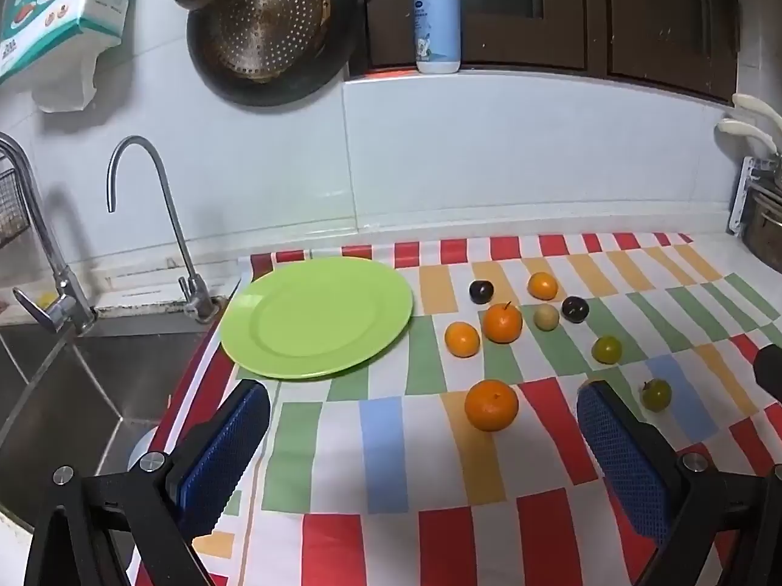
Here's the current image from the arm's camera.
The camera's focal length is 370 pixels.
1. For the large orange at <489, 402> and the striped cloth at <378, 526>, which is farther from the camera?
large orange
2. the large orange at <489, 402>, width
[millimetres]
41
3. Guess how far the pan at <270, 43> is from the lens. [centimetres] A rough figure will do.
34
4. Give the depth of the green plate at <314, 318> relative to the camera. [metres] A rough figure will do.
0.41
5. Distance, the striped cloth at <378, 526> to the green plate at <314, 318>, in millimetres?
249
